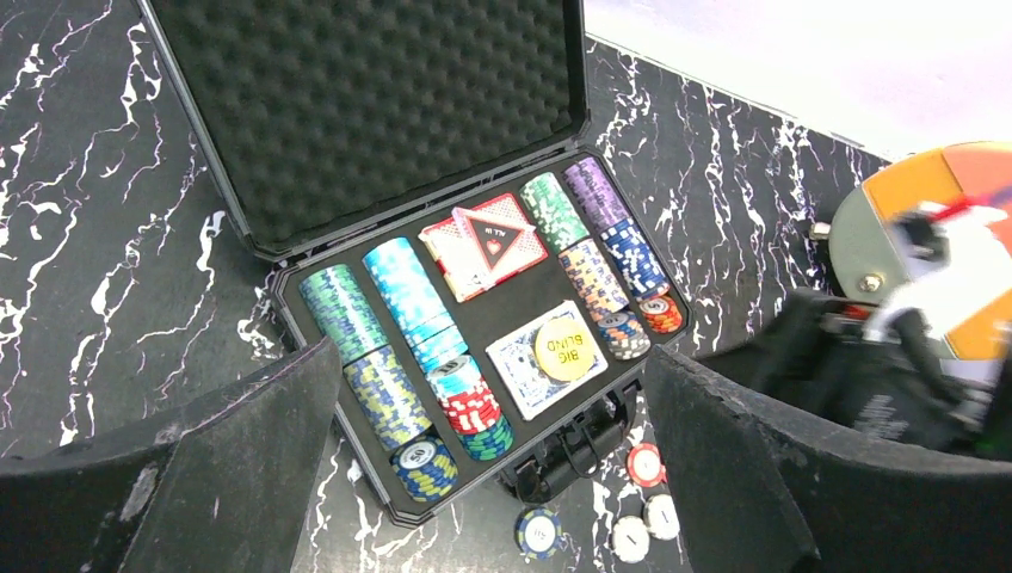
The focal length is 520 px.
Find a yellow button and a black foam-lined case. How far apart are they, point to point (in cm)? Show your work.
Yellow button: at (563, 343), depth ≈ 41.2 cm
Black foam-lined case: at (381, 112), depth ≈ 39.9 cm
Gap across the image ≈ 23.0 cm
Depth gap = 41.2 - 39.9 = 1.3 cm
Straight-line distance = √(gap across the image² + depth gap²) = √(23.0² + 1.3²) = 23.0 cm
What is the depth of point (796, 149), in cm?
71.0
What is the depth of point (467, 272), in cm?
41.4
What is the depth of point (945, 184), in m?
0.51
